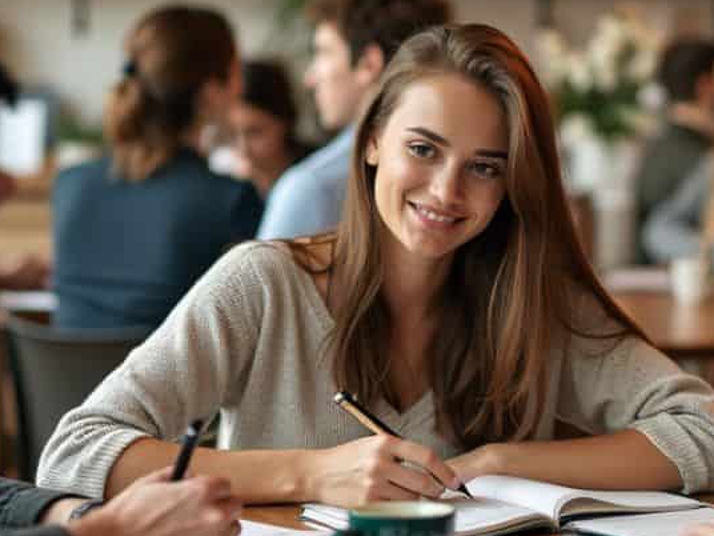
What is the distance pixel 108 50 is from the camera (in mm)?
7118

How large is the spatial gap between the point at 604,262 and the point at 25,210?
2049 millimetres

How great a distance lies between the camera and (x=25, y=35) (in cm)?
710

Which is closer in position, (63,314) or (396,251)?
(396,251)

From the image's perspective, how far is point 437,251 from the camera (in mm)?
2033

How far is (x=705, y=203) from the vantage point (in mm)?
4997

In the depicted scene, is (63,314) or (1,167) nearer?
(63,314)

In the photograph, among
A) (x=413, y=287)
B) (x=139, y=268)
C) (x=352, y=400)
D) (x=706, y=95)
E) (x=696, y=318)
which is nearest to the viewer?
(x=352, y=400)

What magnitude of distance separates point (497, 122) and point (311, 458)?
0.50 metres

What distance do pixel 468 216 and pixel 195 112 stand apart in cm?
157

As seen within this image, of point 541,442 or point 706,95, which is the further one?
point 706,95

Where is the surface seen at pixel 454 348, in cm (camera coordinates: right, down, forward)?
(12, 10, 209)

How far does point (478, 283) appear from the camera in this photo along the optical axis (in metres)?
2.13

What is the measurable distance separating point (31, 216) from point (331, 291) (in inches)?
165

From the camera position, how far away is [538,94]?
6.74 feet

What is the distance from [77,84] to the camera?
7.12 meters

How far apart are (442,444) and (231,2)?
527cm

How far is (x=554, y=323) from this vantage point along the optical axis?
81.8 inches

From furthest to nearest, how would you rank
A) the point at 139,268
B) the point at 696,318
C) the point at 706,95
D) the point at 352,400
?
1. the point at 706,95
2. the point at 696,318
3. the point at 139,268
4. the point at 352,400

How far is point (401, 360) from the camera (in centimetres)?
209

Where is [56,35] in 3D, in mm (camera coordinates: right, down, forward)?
(-1231, -954, 7099)

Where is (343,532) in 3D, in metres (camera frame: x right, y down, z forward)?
(-0.01, 0.21, 1.37)

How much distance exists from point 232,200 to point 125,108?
11.1 inches
